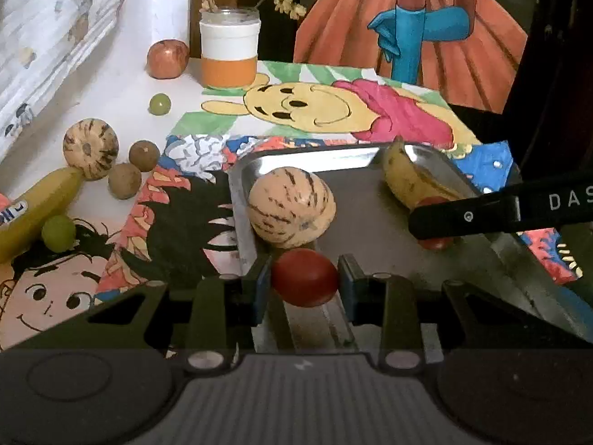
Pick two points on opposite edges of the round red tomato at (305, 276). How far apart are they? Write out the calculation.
Actual size: about 2.6 cm
Edges: (305, 248), (305, 307)
Size in the image = 307 - 248 = 59 px
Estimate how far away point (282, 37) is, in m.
0.715
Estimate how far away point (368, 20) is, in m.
0.690
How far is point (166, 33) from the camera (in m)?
0.493
